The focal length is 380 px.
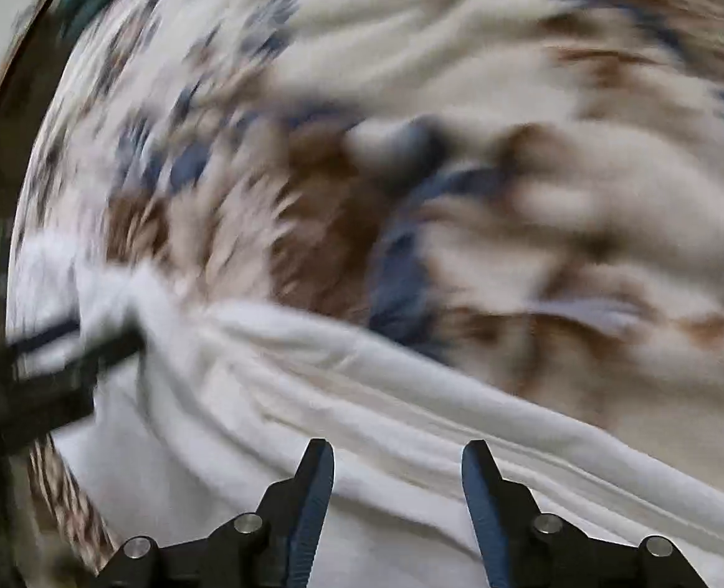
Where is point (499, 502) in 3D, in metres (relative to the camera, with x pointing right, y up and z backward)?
(0.032, -0.049, -0.077)

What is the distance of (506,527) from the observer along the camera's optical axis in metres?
0.068

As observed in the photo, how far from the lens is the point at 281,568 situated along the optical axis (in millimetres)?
61

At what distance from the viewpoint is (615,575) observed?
50 mm

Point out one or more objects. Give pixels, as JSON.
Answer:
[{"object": "pants", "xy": [585, 519]}, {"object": "blanket", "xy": [523, 177]}, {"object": "brown checked cloth", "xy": [75, 514]}]

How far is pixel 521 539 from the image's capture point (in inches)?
2.52

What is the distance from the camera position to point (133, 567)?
5.5cm

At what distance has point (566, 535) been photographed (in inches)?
2.37

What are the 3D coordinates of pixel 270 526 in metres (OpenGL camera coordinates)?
(-0.022, -0.050, -0.072)

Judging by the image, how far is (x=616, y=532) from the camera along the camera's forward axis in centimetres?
10.2

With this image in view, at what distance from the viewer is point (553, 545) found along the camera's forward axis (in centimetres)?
5.8
